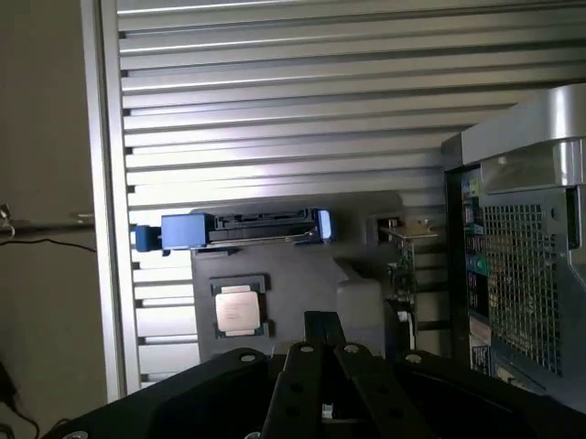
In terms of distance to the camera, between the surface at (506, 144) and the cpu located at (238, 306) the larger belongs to the cpu located at (238, 306).
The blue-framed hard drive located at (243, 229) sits 0.21 metres from the camera.
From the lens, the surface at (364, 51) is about 0.36 metres away.
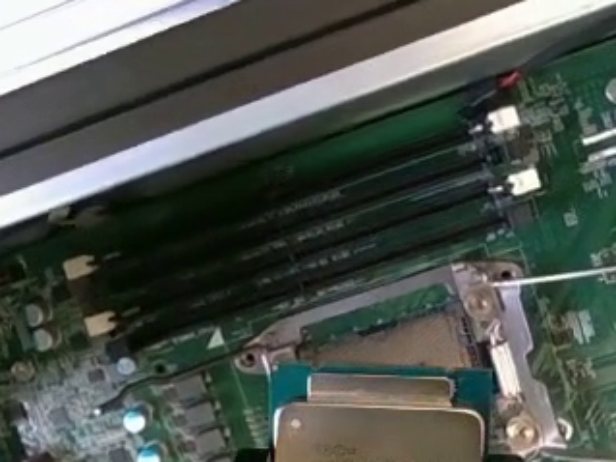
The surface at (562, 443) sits 0.24 metres from the camera.
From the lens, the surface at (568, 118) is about 0.25 metres away.
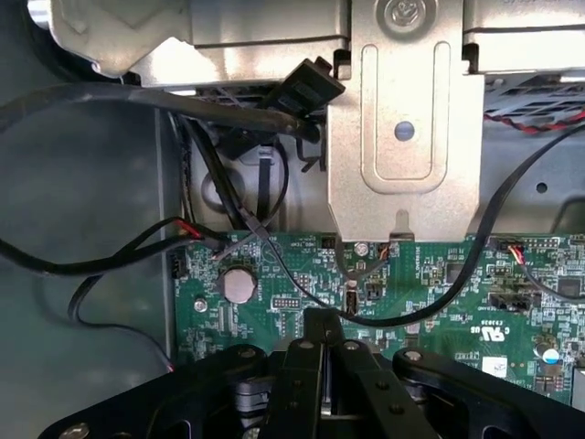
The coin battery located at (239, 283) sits 0.21 metres from the camera.
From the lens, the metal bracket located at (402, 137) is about 0.11 metres away.
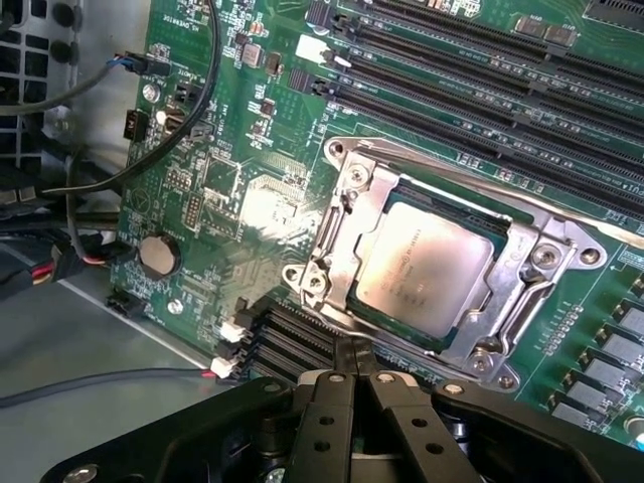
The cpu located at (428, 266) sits 0.14 metres from the camera.
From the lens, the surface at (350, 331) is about 0.17 metres away.
